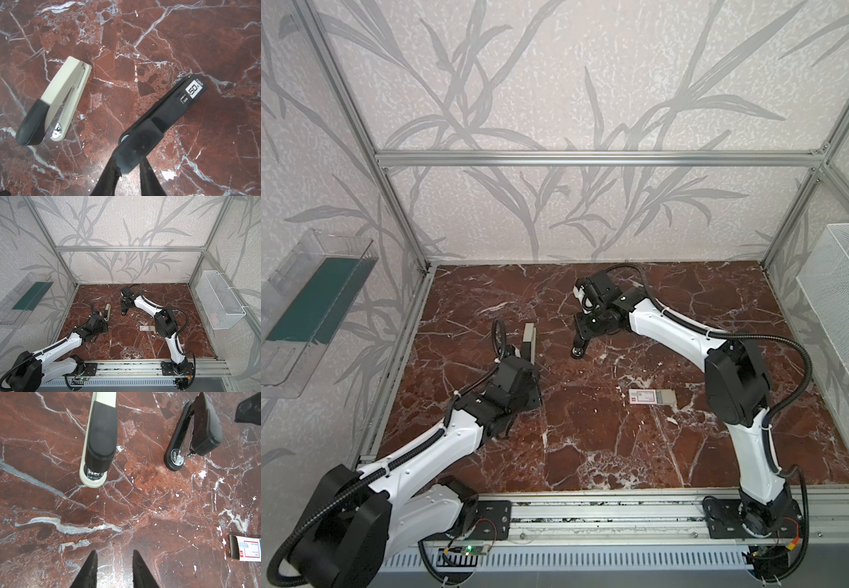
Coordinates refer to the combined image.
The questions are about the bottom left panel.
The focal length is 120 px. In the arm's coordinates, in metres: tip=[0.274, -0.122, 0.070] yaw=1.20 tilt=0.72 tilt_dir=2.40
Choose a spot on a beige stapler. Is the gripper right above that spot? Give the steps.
Beige stapler: at (101, 432)
Where the gripper would land: (98, 541)
Error right in the picture: about -0.013 m, ignoring height (the point only appears right of the landing spot because of the viewpoint)
Error up in the picture: about 0.101 m
Picture right, in the arm's axes = (cos(yaw), sin(yaw)) = (cos(1.20), sin(1.20)) = (0.362, 0.932)
Picture up, in the arm's axes = (-sin(yaw), cos(yaw)) = (-0.932, 0.362)
Move = error right * picture right + error up * picture up = -0.013 * (0.362, 0.932) + 0.101 * (-0.932, 0.362) = (-0.099, 0.024) m
Target = tip + move = (0.274, -0.122) + (-0.099, 0.024) = (0.175, -0.098) m
Distance to move = sqrt((-0.099)^2 + 0.024^2) = 0.102 m
Lined up (within 0.02 m)? 0.102 >= 0.02, so no
